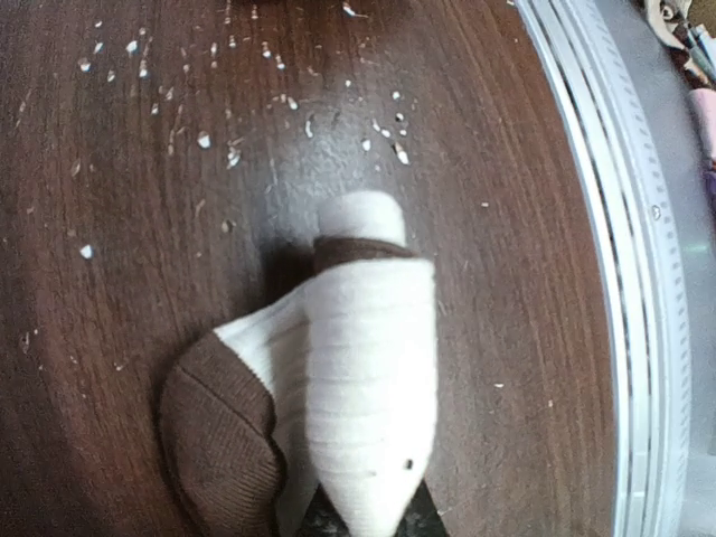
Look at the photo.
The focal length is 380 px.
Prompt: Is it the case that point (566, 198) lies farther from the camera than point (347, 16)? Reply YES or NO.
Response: YES.

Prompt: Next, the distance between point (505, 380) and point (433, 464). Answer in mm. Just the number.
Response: 40

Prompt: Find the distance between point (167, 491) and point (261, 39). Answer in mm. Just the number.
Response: 131

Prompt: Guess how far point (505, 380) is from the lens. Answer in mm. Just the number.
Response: 126

